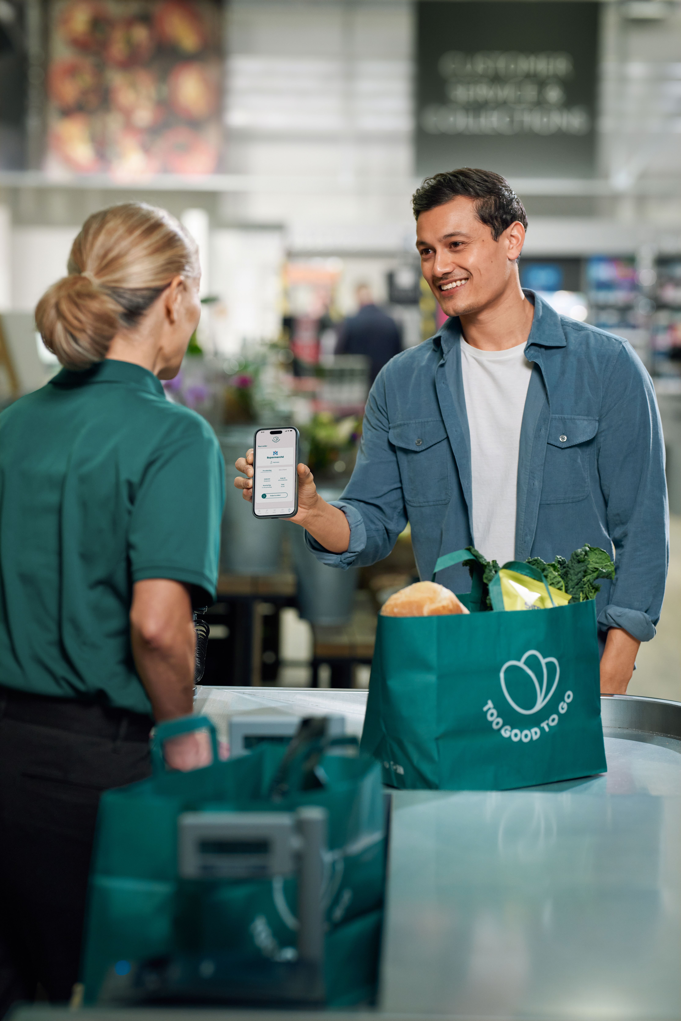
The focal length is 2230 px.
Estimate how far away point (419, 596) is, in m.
3.06
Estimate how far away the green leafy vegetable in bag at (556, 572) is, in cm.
317.2
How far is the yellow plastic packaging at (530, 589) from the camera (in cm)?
309.4
